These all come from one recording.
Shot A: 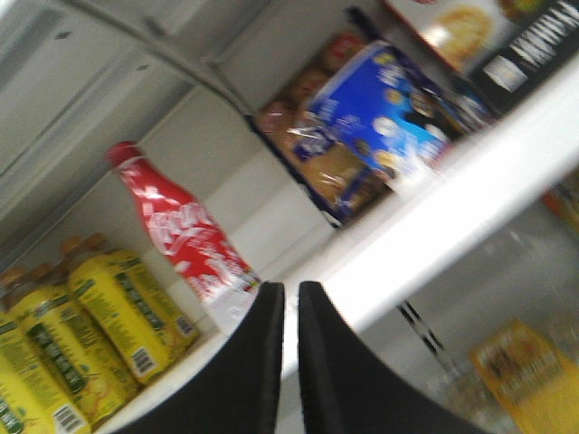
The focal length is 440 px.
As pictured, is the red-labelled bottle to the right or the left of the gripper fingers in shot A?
Left.
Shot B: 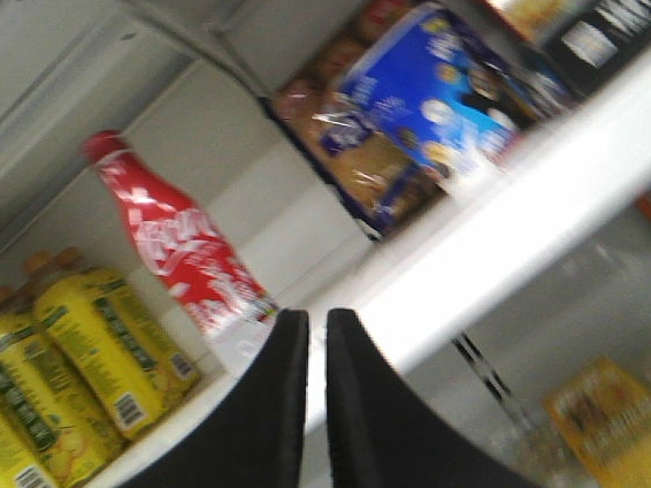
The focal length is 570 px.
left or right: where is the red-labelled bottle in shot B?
Left.
